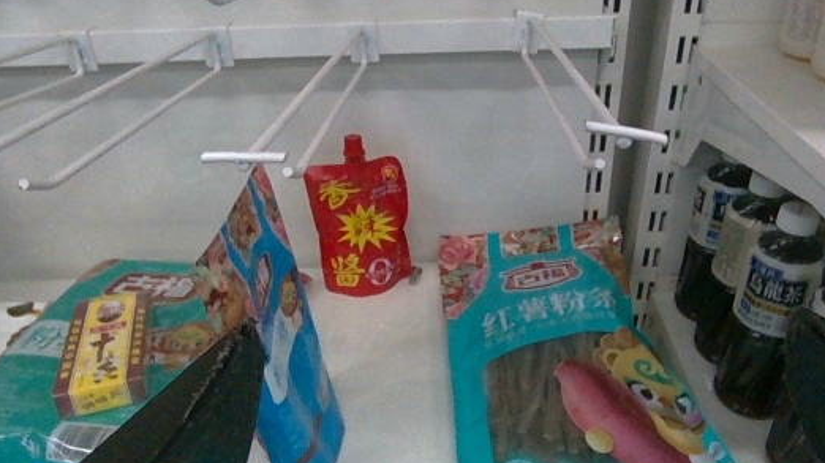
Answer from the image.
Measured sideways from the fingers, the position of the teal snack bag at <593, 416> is 3.6 in to the right.
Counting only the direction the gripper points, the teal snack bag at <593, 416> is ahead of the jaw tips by 9.8 in.
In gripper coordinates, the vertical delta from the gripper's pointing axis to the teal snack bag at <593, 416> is 11.7 in down.
